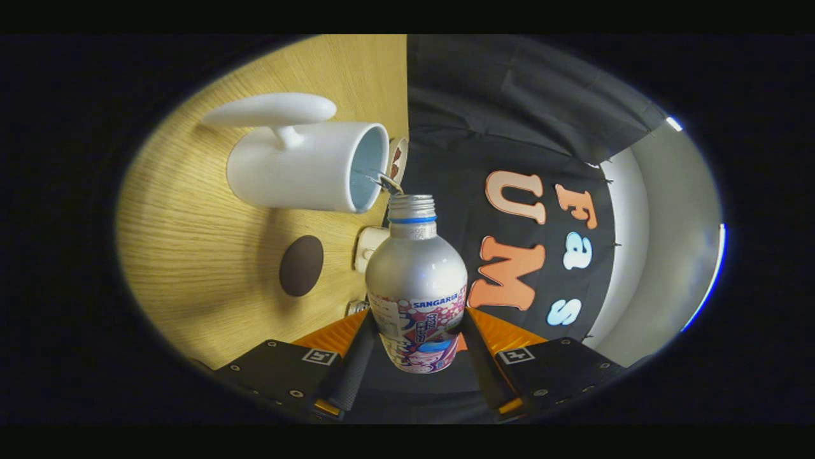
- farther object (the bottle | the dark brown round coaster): the dark brown round coaster
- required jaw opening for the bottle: 57mm
